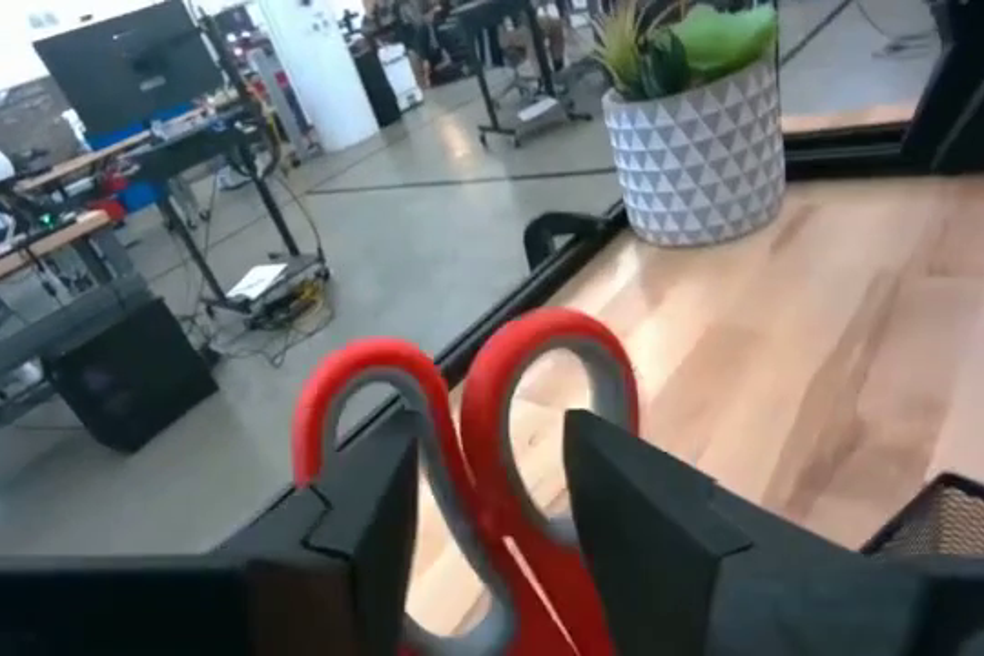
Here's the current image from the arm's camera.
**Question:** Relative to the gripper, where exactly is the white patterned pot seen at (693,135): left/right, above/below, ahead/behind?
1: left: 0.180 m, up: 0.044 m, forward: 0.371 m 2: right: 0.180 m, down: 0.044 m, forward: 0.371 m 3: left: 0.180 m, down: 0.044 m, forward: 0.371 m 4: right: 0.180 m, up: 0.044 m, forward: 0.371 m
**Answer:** 4

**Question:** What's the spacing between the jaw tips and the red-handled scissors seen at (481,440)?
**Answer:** 0.007 m

